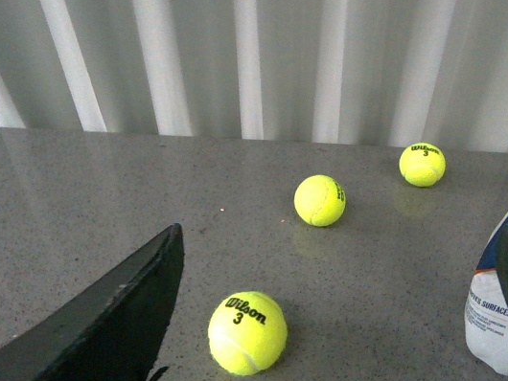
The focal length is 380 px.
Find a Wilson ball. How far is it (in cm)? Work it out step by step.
Location: (422, 159)
Edge pixels: (399, 164), (445, 164)
Size in the image = 445 - 399 = 46 px
Real size: about 6.8 cm
Depth = focal length * real size / size in the image = 380 * 6.8 / 46 = 56.2 cm
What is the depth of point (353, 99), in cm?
66.5
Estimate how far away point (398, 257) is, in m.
0.469
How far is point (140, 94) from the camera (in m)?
0.693
